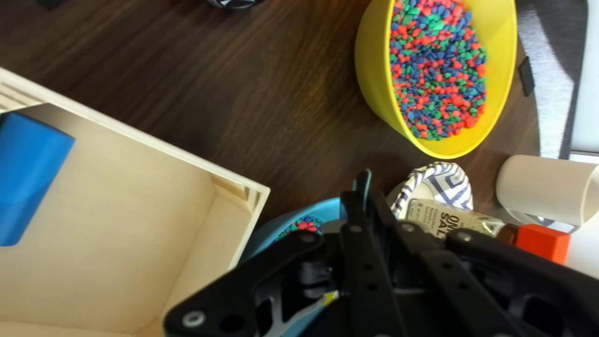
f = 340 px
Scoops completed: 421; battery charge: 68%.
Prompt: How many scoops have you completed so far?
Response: 421 scoops.

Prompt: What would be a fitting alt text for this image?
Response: A robot gripper reaches over a dark table holding a pale box, colorful pellets in bowls and a seasoning bottle.

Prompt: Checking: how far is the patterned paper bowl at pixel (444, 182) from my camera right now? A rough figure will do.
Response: 15 inches

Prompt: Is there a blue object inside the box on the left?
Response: Yes, a blue object is in the box.

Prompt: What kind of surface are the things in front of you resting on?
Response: A dark brown wood-grain tabletop.

